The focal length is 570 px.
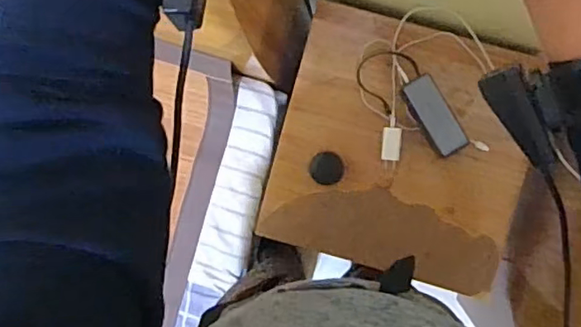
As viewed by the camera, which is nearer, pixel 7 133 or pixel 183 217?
pixel 7 133

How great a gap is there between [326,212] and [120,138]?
632 millimetres

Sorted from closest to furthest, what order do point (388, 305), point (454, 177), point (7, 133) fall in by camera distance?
1. point (7, 133)
2. point (388, 305)
3. point (454, 177)

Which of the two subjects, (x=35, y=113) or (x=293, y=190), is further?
(x=293, y=190)

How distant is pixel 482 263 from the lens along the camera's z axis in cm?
89.1

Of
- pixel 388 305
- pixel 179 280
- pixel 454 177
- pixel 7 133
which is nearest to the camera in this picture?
pixel 7 133

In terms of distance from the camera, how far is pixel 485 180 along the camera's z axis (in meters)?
0.858

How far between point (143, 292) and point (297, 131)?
2.101 feet

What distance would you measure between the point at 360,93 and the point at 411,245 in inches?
10.05

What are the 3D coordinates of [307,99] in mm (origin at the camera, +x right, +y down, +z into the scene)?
(27, -102, 910)

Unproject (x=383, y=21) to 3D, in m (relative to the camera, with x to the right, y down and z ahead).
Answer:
(0.150, -0.229, 0.915)

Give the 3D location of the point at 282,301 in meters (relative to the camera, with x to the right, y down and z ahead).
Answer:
(-0.006, 0.100, 0.412)

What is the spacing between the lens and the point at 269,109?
0.956 m

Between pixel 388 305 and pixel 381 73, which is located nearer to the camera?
pixel 388 305

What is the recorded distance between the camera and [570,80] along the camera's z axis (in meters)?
0.329

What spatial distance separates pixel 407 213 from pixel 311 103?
0.758 feet

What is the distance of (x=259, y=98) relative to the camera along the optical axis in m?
0.957

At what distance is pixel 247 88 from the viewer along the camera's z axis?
957 mm

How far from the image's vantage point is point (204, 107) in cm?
92.9

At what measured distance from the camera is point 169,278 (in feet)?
3.106

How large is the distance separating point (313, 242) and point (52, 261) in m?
0.678

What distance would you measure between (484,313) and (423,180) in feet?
1.632

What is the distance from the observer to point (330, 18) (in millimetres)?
896
